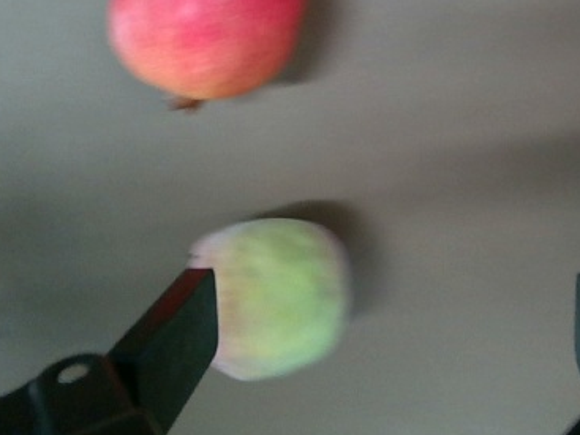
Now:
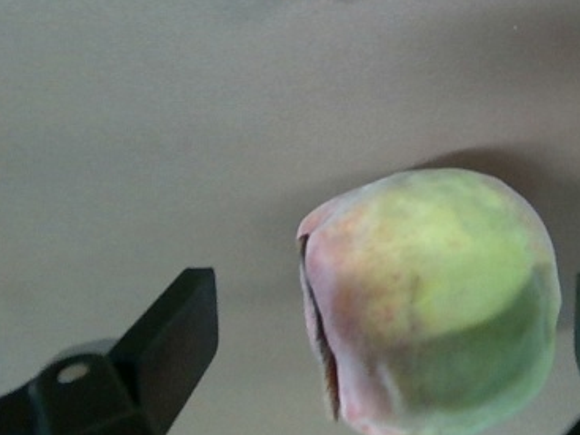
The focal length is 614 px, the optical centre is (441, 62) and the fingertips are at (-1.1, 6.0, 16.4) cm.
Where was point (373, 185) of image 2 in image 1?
[237, 227]
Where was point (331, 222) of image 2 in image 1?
[207, 249]
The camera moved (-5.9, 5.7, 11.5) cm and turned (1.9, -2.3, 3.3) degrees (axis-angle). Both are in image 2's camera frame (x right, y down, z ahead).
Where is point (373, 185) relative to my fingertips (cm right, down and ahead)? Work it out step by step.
In image 1: (237, 227)
Lens distortion: small
With the camera's turn undone = (237, 227) rotated by (-1.9, 2.3, -3.3) degrees = (273, 258)
Parallax in x = 273 - 373 = -100 px
Pixels from centre = 273 - 441 = -168 px
Depth = (focal length × move right - pixels from centre × move ahead) / parallax = (614 × (-5.9) - (-168) × 11.5) / (-100) = (-3622.6 - (-1932)) / (-100) = -1690.6 / (-100) = 16.9 cm
Right of the camera = (x - centre x) × depth / focal length = (373 - 441) × 16.9 / 614 = -1.9 cm
Down from the camera = (y - centre y) × depth / focal length = (185 - 62) × 16.9 / 614 = 3.4 cm
From the fingertips = (right, down, depth) - fingertips = (-1.9, 3.4, 16.9) - (-1.1, 6.0, 16.4) = (-0.8, -2.6, 0.5) cm
Between the fingers? no
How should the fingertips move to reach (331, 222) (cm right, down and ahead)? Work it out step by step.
In image 1: (207, 249)
Lens distortion: small
With the camera's turn undone = (207, 249) rotated by (-1.9, 2.3, -3.3) degrees = (244, 281)
Parallax in x = 244 - 331 = -87 px
Pixels from centre = 244 - 441 = -197 px
Depth = (focal length × move right - pixels from centre × move ahead) / parallax = (614 × (-5.9) - (-197) × 11.5) / (-87) = (-3622.6 - (-2265.5)) / (-87) = -1357.1 / (-87) = 15.6 cm
Right of the camera = (x - centre x) × depth / focal length = (331 - 441) × 15.6 / 614 = -2.8 cm
Down from the camera = (y - centre y) × depth / focal length = (222 - 62) × 15.6 / 614 = 4.1 cm
From the fingertips = (right, down, depth) - fingertips = (-2.8, 4.1, 15.6) - (-1.1, 6.0, 16.4) = (-1.7, -1.9, -0.8) cm
Between the fingers? no
